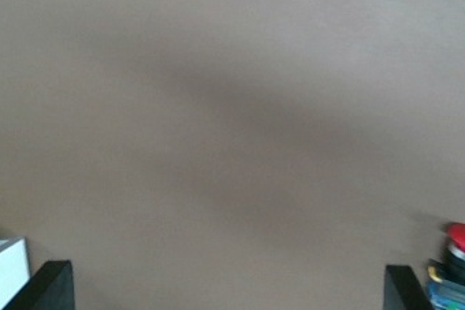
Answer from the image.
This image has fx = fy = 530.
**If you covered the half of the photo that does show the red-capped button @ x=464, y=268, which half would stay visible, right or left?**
left

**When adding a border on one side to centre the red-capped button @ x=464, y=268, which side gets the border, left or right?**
right

